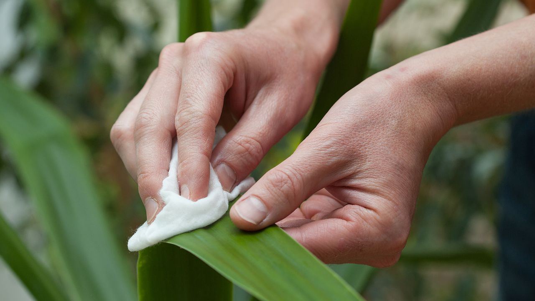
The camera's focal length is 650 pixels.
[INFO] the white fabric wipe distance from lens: 12 inches
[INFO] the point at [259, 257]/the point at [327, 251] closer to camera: The point at [259, 257]
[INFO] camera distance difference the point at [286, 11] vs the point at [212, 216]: 5 inches
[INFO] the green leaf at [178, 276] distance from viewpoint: 13 inches
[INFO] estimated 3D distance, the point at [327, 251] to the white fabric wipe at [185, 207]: 3 inches
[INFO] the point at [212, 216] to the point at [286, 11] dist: 7 inches
